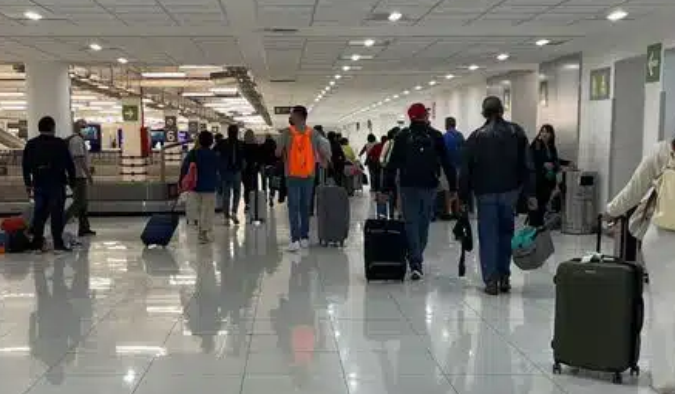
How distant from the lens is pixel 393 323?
580 cm

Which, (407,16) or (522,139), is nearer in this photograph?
(522,139)

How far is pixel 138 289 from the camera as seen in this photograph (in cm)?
711

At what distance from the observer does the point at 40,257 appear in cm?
929

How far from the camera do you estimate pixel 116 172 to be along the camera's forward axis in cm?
2106

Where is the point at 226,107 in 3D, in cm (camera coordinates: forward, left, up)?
(4577, 755, 607)

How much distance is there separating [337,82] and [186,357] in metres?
18.7

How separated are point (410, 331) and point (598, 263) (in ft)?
5.50

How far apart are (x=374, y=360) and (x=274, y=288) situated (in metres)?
2.53

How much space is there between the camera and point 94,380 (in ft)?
14.4

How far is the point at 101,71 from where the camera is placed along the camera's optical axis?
22271 mm

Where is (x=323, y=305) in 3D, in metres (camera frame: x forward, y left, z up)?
(6.41, 0.13, -1.00)

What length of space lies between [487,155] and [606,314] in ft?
8.19

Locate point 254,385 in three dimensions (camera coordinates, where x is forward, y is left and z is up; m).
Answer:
(4.31, 0.52, -1.17)

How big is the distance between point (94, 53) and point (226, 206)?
4.14 m

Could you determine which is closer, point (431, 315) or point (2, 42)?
point (431, 315)

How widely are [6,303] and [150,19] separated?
4.98 meters

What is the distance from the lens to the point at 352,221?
13565 mm

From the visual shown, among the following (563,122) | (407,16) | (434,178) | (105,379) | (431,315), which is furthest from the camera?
(563,122)

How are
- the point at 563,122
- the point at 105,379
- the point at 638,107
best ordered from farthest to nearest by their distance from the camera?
the point at 563,122, the point at 638,107, the point at 105,379

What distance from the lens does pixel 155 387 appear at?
4.28m

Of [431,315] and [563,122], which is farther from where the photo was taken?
[563,122]

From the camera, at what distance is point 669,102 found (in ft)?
35.2
